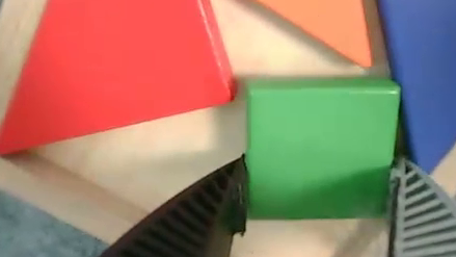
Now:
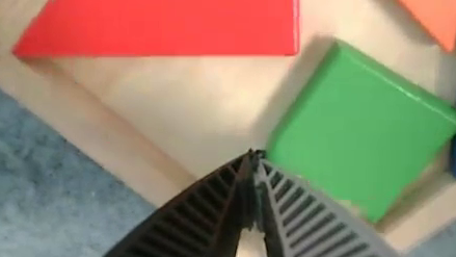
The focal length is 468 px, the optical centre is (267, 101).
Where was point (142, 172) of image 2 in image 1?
hidden
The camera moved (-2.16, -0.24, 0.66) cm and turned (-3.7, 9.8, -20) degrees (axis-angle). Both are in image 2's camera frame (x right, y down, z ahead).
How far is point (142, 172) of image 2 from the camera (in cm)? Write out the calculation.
In image 1: hidden, so can't triangulate
Depth ≈ 12.7 cm
